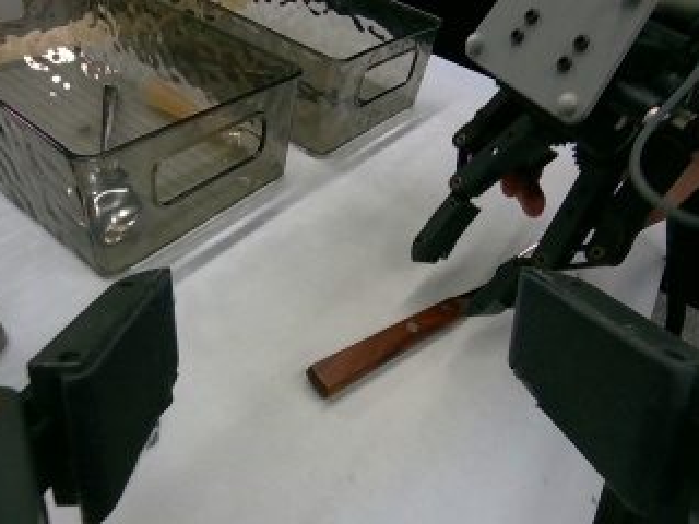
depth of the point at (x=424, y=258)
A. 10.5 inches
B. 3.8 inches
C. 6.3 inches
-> A. 10.5 inches
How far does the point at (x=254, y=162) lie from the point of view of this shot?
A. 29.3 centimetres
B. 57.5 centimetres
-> A. 29.3 centimetres
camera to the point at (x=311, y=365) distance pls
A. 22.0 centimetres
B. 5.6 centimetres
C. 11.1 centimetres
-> A. 22.0 centimetres
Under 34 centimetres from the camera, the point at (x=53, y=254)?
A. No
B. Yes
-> B. Yes
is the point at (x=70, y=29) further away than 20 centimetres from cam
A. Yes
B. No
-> A. Yes
